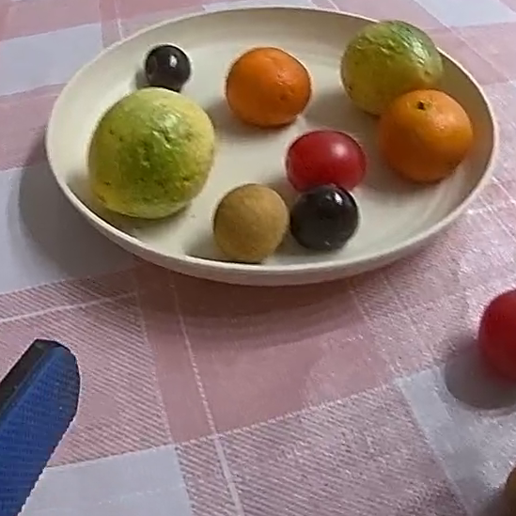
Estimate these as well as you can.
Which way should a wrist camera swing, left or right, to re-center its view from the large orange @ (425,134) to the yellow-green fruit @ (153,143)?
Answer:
Left.
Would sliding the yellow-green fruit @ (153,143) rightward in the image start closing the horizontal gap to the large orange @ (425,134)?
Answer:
Yes.
